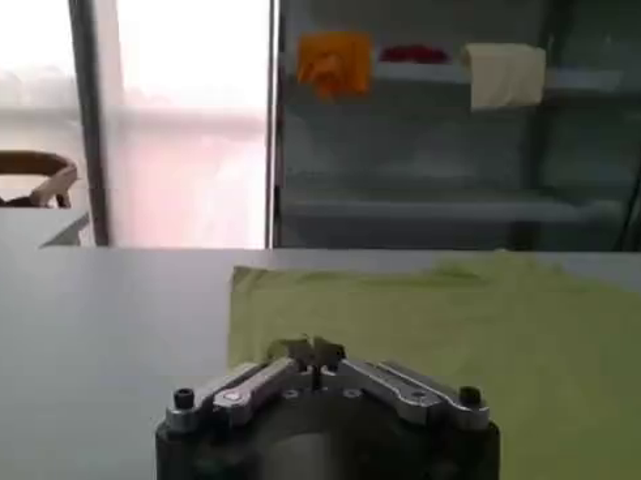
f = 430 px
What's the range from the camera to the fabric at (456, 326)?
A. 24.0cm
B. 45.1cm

B

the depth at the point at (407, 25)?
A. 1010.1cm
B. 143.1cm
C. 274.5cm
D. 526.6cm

B

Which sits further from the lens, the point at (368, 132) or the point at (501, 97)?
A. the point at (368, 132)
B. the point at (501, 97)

A

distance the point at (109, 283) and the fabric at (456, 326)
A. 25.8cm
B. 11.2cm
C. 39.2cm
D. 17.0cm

C

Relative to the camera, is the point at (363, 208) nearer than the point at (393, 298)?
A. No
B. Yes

A

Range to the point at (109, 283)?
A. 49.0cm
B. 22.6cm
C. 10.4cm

A

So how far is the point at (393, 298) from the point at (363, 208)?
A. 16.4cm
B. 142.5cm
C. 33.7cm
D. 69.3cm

D

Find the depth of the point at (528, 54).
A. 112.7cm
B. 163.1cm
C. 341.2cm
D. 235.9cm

A

